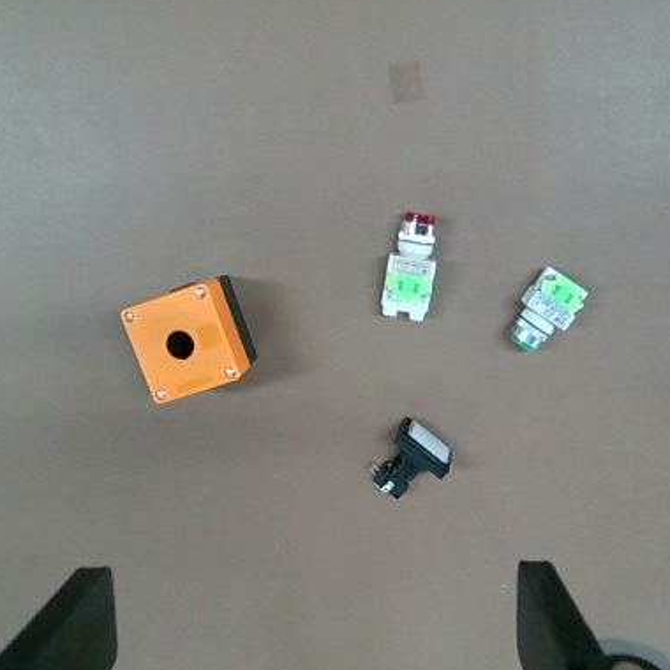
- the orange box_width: 3 inches
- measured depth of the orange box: 21 inches
